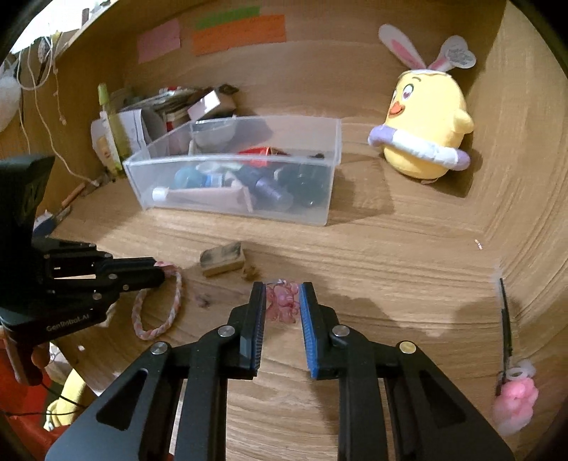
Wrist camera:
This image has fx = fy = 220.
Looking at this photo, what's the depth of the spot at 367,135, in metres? Depth: 0.380 meters.
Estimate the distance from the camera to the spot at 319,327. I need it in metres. Estimated at 0.078 meters.
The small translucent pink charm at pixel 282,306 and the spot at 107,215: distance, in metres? Looks like 0.330 meters.
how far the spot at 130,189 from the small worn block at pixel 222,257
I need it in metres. ~0.290 meters
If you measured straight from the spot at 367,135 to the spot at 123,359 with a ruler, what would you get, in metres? That's roughly 0.496 meters.
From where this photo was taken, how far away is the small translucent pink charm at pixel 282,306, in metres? Maybe 0.123 meters.
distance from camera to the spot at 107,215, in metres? Maybe 0.275 meters.
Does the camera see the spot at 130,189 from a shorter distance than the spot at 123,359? No.
